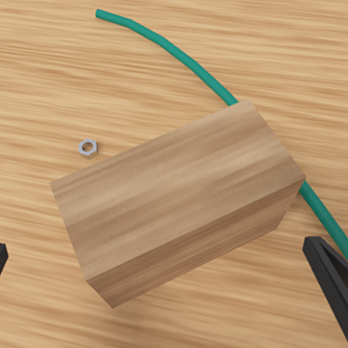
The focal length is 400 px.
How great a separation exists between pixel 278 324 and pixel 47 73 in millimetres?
193

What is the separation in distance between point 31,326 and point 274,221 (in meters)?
0.119

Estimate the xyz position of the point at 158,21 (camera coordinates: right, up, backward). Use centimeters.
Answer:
(-1.0, 10.1, -26.4)

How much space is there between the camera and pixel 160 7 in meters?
0.271

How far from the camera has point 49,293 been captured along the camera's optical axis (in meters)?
0.182

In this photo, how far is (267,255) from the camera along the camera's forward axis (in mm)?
188

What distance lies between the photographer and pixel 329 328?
173mm

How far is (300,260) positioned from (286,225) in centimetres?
1.8

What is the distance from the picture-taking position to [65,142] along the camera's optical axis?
0.727ft

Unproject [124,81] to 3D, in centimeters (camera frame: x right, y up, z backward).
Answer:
(-3.0, 5.6, -24.1)

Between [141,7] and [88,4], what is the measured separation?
3.8cm

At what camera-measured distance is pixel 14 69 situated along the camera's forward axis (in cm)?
24.9

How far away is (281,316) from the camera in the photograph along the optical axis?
0.176 m

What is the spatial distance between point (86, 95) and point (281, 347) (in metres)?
0.170

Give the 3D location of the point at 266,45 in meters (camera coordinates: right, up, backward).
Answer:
(0.058, 0.080, -0.251)

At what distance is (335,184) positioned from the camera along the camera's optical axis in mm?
205

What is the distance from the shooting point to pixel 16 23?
0.881ft
